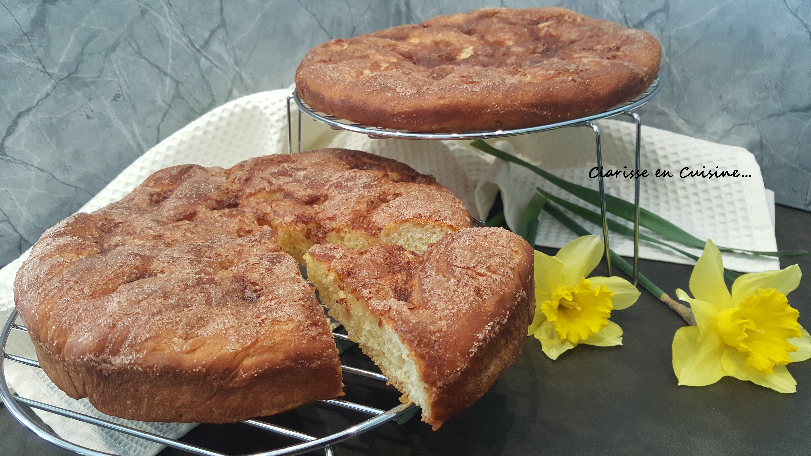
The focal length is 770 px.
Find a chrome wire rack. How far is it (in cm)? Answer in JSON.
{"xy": [501, 134], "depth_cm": 46.7}
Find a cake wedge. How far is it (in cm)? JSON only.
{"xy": [434, 311], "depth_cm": 38.1}
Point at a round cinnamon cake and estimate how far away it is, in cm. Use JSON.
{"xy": [216, 282], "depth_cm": 40.1}
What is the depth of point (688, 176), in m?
0.61
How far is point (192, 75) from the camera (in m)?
0.63
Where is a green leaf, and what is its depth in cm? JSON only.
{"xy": [624, 208], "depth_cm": 58.6}
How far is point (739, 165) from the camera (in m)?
0.59
